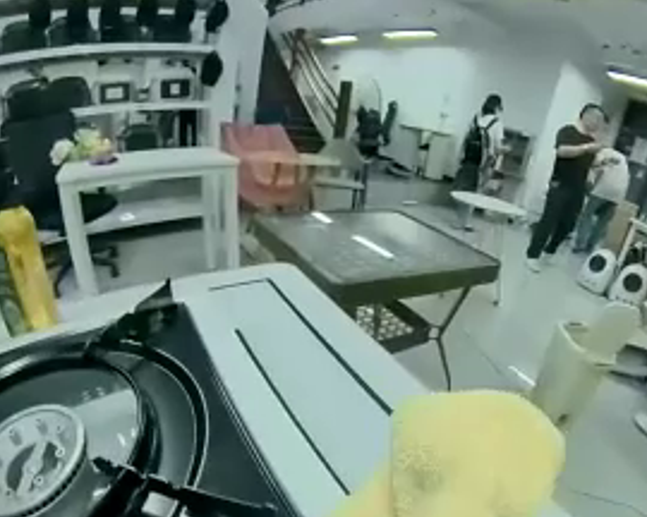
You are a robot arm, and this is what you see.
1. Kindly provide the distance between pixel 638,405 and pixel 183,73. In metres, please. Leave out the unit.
3.94
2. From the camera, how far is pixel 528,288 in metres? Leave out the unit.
2.67
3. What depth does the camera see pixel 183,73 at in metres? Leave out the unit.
3.01
